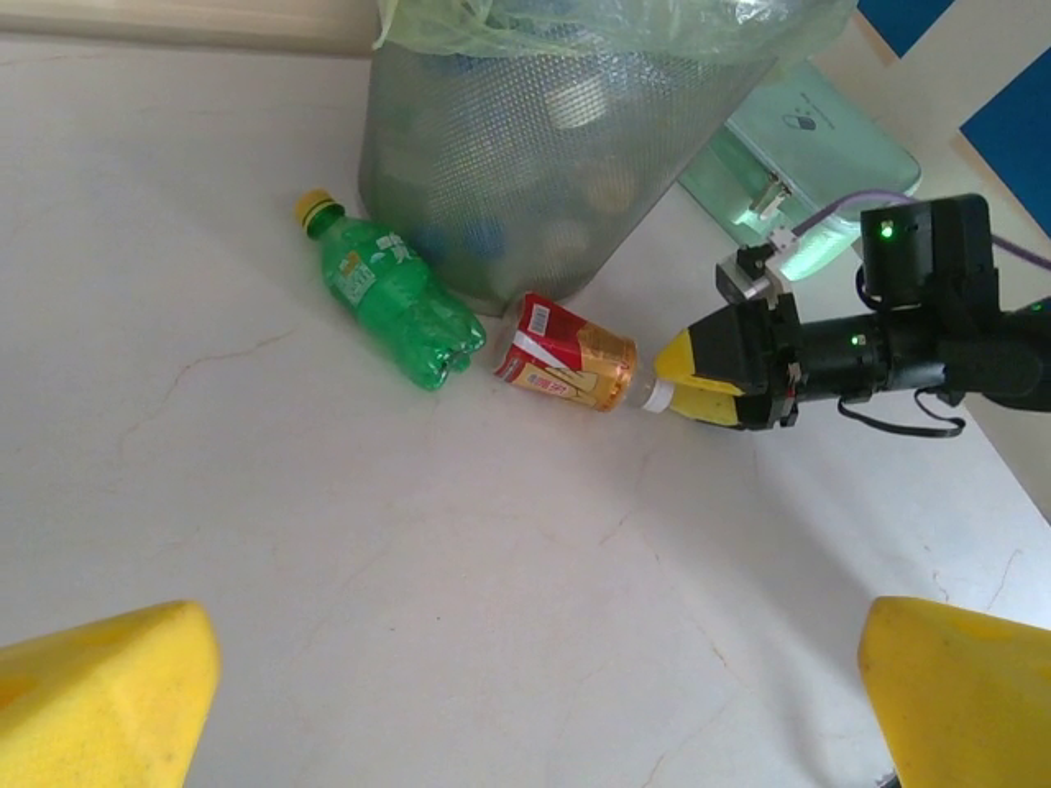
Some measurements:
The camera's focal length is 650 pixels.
> What's the distance to the flat mint-green box from the camera position? Reply in plain English.
The estimated depth of the flat mint-green box from the camera is 629 mm.
> I need the width of the green bottle. Reply in plain English.
Measured across, the green bottle comes to 57 mm.
> I'd like the distance from the camera to the bin. Reply in plain English.
In camera coordinates, the bin has a depth of 369 mm.
> Compute the real length of the green bottle. Reply in plain English.
At its longest, the green bottle measures roughly 164 mm.
